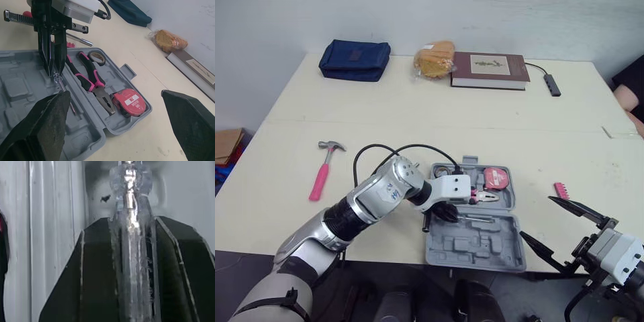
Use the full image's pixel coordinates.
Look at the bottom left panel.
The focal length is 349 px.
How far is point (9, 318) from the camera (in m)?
0.10
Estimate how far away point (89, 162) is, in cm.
11.3
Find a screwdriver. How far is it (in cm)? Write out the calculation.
Location: (127, 169)
Edge pixels: (111, 217), (152, 213)
Span in the image = √((152 - 111)² + (217 - 213)²) = 41 px
Actual span ≈ 1.2 cm
Depth = focal length · actual span / span in the image = 349 · 1.2 / 41 = 10.2 cm
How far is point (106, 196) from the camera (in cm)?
11.5
